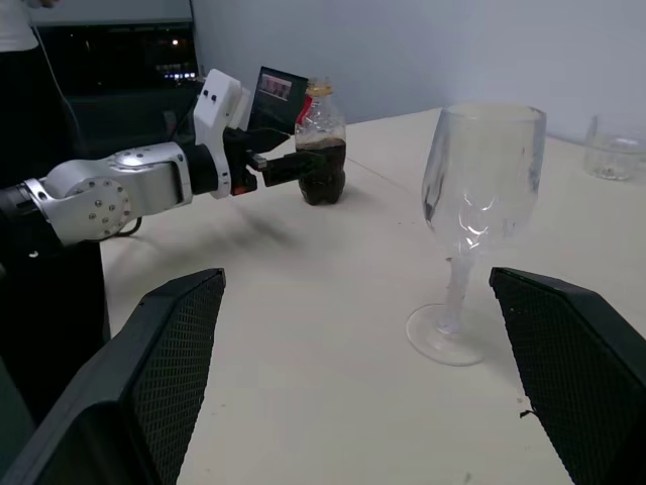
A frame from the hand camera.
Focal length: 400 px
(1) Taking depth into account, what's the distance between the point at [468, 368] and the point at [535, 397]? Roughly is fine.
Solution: Straight line: 0.22 m.
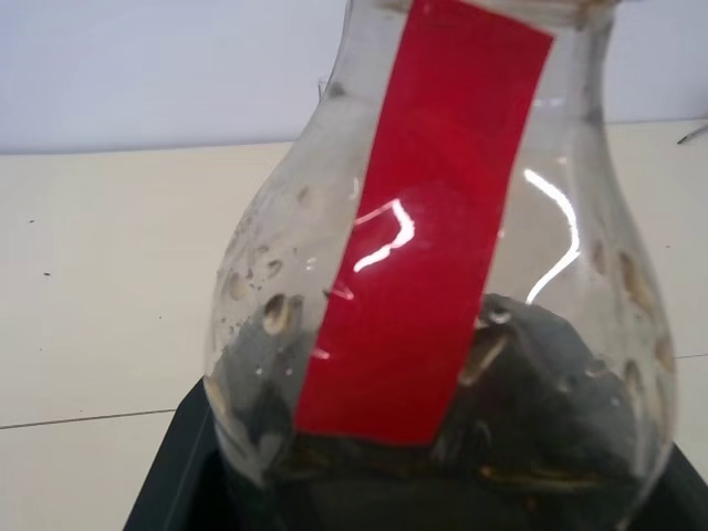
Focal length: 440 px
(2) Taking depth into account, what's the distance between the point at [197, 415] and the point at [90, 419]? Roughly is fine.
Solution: Straight line: 0.14 m.
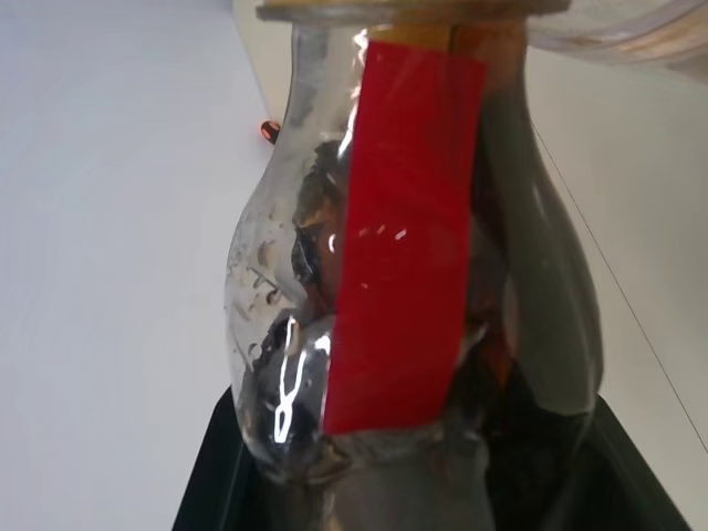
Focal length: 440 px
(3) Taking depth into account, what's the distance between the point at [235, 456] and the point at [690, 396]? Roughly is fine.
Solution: Straight line: 0.26 m.
